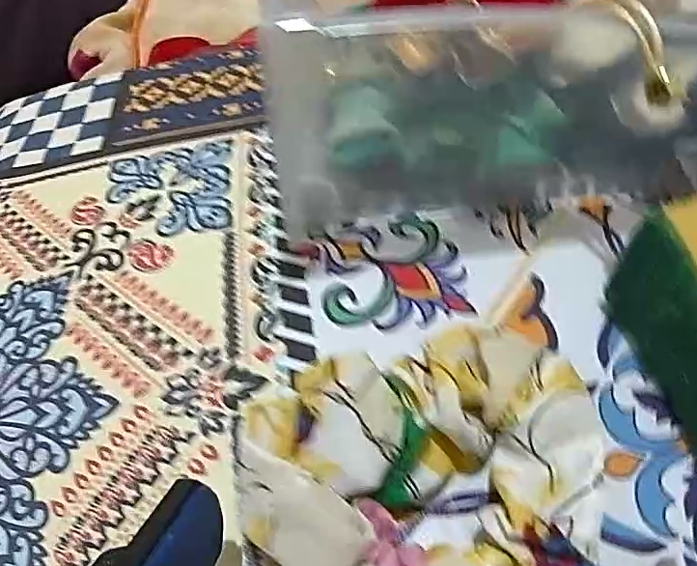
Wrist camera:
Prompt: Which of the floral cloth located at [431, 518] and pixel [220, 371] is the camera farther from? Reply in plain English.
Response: Ranking the floral cloth located at [431, 518] and pixel [220, 371] by depth, the farther comes out as pixel [220, 371].

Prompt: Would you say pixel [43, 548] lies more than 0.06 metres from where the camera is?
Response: Yep.

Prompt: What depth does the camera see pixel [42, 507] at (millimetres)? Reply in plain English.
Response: From the lens, pixel [42, 507] is about 136 millimetres away.

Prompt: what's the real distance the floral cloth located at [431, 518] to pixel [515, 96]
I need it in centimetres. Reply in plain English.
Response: Between the floral cloth located at [431, 518] and pixel [515, 96], the distance is 11 centimetres.

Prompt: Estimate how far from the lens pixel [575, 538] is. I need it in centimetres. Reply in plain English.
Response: Relative to the camera, pixel [575, 538] sits at a depth of 11 centimetres.

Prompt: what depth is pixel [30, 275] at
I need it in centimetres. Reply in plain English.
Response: Relative to the camera, pixel [30, 275] sits at a depth of 19 centimetres.

